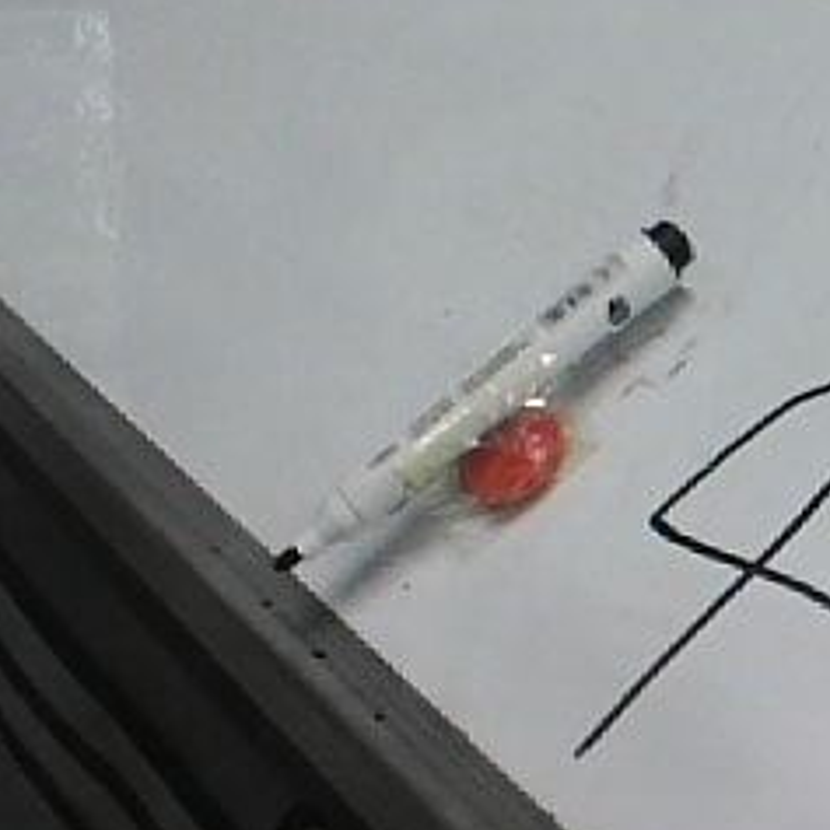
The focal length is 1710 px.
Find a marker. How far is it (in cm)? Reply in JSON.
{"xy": [649, 267], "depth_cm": 41.9}
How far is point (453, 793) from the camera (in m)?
0.387
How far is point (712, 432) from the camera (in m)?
0.408
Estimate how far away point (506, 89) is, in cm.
52.4
